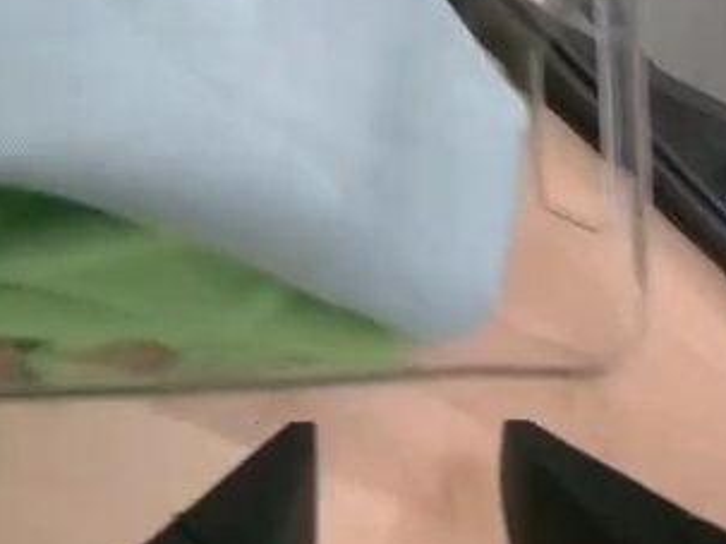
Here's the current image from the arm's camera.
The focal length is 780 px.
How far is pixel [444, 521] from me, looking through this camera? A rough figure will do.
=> Around 32 cm.
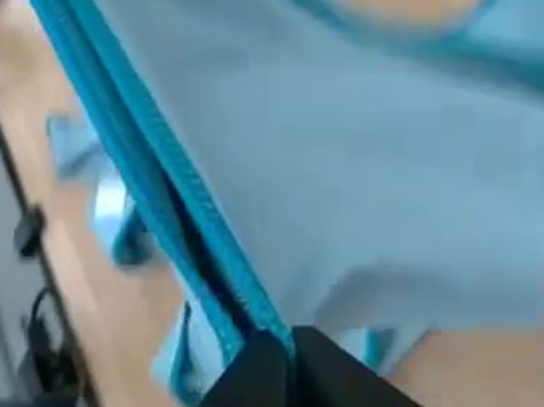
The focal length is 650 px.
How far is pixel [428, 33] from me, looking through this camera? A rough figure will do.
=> Around 33 cm.
